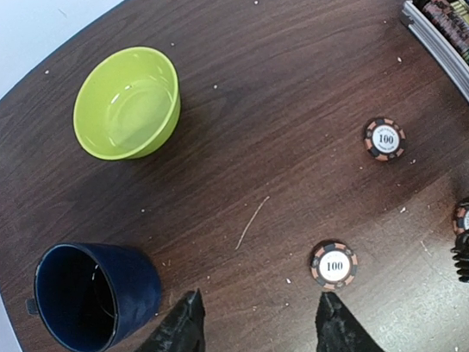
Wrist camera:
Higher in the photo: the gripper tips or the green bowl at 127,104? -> The green bowl at 127,104
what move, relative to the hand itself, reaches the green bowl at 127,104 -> Left: 0.141 meters / up: 0.019 meters / forward: 0.218 meters
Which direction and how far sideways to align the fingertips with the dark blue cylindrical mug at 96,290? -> Left: 0.161 meters
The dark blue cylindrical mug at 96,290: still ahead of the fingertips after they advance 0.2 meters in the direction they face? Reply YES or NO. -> NO
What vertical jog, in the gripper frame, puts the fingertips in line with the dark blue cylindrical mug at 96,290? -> Down: 0.132 meters
